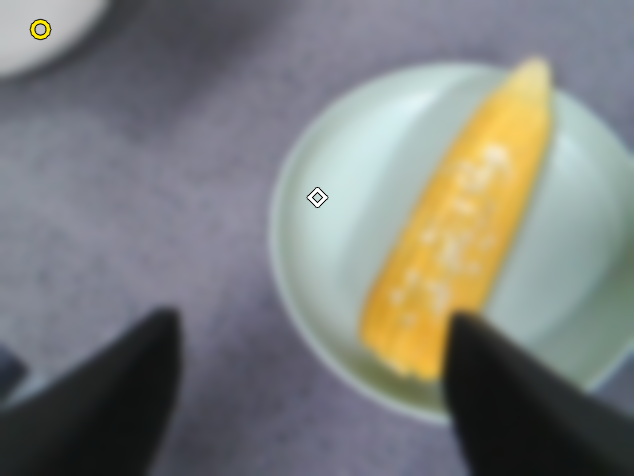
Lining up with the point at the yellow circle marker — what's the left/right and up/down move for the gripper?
Left 18.7 centimeters, up 7.2 centimeters.
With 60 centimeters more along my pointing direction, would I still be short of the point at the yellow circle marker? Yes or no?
No.
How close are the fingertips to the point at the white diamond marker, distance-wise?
16.3 centimeters.
